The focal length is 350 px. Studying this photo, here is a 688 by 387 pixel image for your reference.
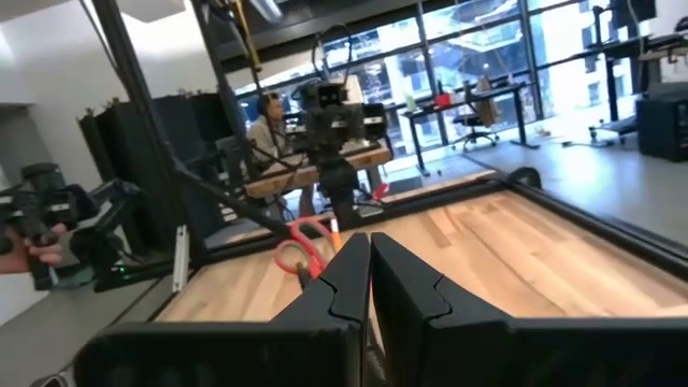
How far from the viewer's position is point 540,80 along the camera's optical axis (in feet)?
13.795

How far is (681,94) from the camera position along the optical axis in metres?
2.798

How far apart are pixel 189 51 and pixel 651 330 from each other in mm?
4261

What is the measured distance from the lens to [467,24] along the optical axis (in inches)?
167.24

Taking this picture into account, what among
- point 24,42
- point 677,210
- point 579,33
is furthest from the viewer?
point 579,33

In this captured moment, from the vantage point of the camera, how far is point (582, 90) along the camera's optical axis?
412.8 centimetres

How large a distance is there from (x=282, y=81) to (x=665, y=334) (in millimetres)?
4643

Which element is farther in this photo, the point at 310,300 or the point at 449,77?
the point at 449,77

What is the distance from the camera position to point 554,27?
160.36 inches

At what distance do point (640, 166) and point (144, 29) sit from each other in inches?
191.38

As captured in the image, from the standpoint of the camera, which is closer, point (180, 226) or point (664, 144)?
point (180, 226)

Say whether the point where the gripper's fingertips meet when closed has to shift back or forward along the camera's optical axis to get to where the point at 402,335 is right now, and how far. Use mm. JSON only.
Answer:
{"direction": "back", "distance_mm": 35}

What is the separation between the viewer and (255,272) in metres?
0.705

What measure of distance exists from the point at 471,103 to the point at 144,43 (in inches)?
146.00

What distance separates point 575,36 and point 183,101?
4430mm

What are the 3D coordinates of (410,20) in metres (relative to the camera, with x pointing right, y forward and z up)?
(0.836, 4.273, 2.101)

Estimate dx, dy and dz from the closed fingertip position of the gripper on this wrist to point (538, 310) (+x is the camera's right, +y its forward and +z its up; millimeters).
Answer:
(208, 279, -113)

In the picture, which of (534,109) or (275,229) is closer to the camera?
(275,229)

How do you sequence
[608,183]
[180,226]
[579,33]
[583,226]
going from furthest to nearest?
[579,33] > [608,183] > [180,226] > [583,226]

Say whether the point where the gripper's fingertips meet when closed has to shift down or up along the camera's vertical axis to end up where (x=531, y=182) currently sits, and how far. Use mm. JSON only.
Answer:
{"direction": "up", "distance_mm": 40}

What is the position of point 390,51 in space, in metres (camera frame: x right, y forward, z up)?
(0.608, 4.351, 1.759)

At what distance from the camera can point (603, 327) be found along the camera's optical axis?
0.034 meters

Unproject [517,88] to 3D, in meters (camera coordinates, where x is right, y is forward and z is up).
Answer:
(2.064, 4.087, 1.217)

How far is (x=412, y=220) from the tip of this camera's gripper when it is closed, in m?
0.653

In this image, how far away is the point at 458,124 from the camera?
4.283m

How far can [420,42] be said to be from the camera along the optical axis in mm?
4311

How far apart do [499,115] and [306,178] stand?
3.319 meters
